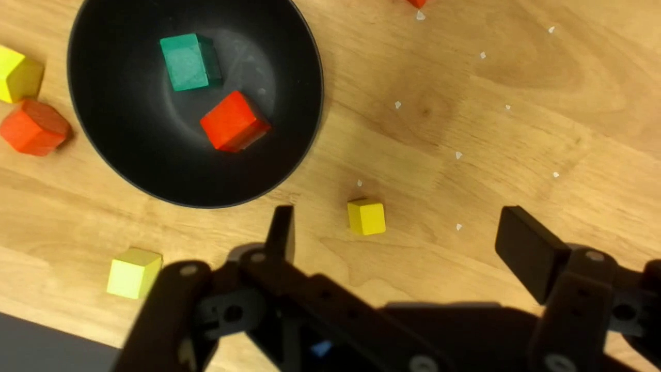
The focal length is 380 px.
- deeper of the red block @ (x=232, y=123) and the small yellow block @ (x=367, y=216): the small yellow block
- estimated depth of the green block @ (x=186, y=62): 10.7 inches
- the small yellow block @ (x=367, y=216) → the green block @ (x=186, y=62) length: 7.4 inches
- depth reading for pixel (x=487, y=73): 12.7 inches
- distance from camera to pixel (x=412, y=129): 13.2 inches
- pixel (x=506, y=341) range from camera: 3.3 inches
- pixel (x=54, y=76) observed depth: 12.3 inches
- camera-to-pixel (x=190, y=331) distance: 3.5 inches
